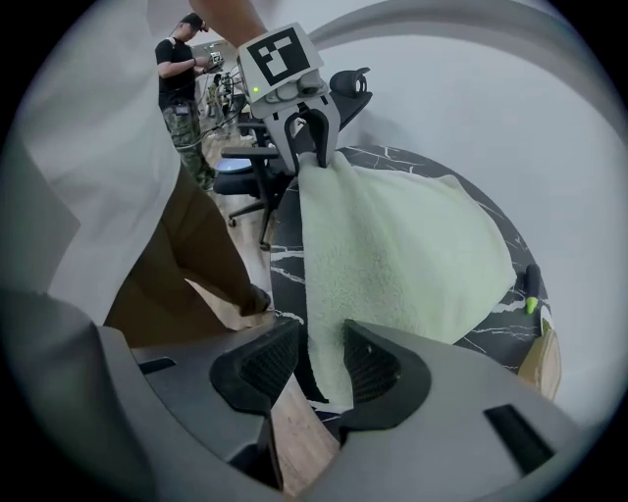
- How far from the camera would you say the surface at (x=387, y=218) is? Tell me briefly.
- Somewhere near 18.4 cm.
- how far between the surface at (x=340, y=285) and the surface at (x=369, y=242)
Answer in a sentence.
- The distance is about 5.0 cm.
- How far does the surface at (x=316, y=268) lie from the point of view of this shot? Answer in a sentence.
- Its depth is about 12.5 cm.
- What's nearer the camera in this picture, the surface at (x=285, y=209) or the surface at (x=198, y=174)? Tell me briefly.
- Looks like the surface at (x=285, y=209).
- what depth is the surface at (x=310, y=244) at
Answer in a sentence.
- I'd estimate 13.4 cm.
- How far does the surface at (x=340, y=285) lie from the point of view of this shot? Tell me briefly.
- Somewhere near 12.0 cm.
